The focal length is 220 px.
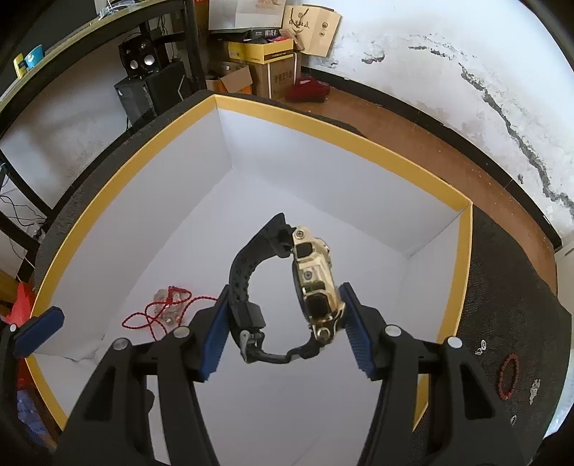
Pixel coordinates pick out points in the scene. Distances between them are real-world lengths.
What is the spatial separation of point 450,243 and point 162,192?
9.53 inches

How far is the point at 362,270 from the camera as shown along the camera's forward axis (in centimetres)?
20.3

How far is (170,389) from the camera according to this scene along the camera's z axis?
0.046 meters

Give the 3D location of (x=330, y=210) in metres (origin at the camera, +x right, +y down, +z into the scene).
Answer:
(0.044, -0.025, 0.223)

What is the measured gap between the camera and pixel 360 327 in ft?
0.257

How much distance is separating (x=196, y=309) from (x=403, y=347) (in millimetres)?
175

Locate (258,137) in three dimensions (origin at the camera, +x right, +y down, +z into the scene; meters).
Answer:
(-0.028, -0.091, 0.188)

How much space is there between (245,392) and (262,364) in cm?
3.1

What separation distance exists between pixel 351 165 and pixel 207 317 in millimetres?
144

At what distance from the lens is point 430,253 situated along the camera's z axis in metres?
0.159

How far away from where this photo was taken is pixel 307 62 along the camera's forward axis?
3.853 ft

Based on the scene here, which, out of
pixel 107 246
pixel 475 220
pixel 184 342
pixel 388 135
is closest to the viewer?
pixel 184 342

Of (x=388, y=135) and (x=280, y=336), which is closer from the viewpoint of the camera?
(x=280, y=336)

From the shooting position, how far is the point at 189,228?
0.220 metres

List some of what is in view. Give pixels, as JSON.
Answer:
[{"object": "dark red bead bracelet", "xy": [509, 376]}]

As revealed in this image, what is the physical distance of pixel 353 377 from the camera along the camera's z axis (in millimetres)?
156

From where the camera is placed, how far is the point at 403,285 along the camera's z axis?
19.0cm

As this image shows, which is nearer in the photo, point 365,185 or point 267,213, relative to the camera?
point 365,185
